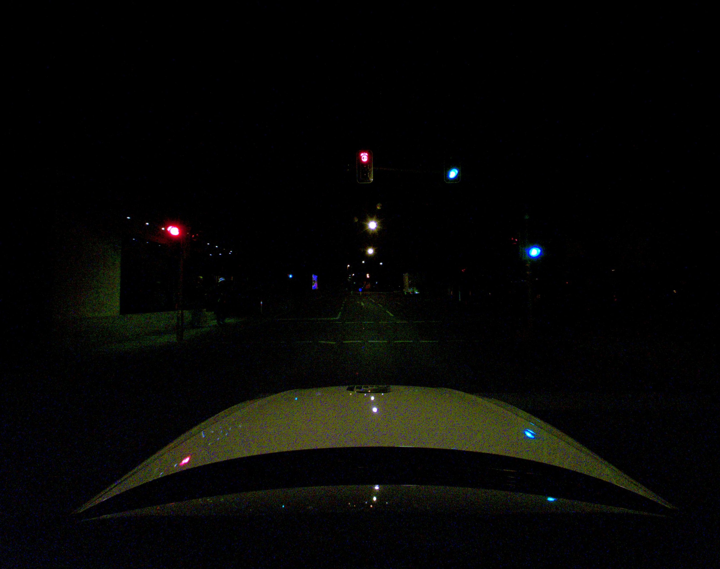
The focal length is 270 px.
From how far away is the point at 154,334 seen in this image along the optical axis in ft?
27.1

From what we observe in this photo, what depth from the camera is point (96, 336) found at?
21.9ft

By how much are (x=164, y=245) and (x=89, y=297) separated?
2.83 meters

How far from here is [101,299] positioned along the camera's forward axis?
269 inches

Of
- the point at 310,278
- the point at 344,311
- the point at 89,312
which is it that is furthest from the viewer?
the point at 310,278

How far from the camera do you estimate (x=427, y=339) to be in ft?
24.9

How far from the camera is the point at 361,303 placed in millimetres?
22176

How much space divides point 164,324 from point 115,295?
1965 mm

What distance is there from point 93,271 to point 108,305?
3.07 feet

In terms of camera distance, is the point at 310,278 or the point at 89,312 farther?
the point at 310,278

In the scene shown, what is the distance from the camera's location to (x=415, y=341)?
7231 mm

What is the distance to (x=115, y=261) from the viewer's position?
7.23 metres

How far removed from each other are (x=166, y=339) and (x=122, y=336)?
107cm

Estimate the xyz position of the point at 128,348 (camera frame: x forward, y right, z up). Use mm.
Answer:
(6494, -5699, -1563)

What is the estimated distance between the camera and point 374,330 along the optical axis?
9.20 metres

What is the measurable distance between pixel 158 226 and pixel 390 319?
8772 millimetres

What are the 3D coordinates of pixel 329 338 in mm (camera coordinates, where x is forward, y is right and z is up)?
(7814, -1040, -1596)

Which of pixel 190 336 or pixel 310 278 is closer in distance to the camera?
pixel 190 336

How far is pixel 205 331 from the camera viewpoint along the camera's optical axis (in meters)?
8.95

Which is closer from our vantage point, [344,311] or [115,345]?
[115,345]

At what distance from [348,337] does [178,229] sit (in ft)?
18.2

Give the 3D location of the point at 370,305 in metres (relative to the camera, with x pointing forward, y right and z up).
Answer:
(20.80, 0.42, -1.71)

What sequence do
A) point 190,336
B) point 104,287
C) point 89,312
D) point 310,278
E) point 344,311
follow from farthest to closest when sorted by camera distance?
point 310,278 > point 344,311 > point 190,336 > point 104,287 > point 89,312
